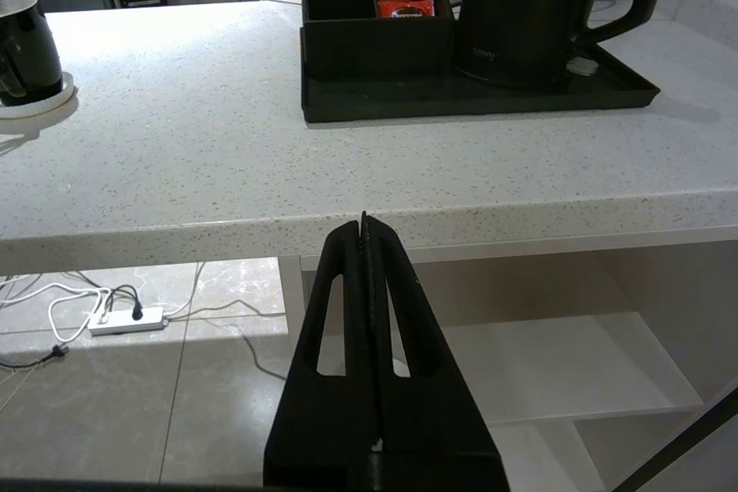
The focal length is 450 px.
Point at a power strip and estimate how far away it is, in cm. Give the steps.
Location: (114, 323)
Edge pixels: (87, 325), (164, 317)
Apparent size = √((164 - 87)² + (325 - 317)²) = 77 px
Real size ≈ 22.3 cm
Depth = focal length · real size / apparent size = 450 · 22.3 / 77 = 130.3 cm
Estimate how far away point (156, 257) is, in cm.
34.0
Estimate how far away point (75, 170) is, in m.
0.38
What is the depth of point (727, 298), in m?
0.52
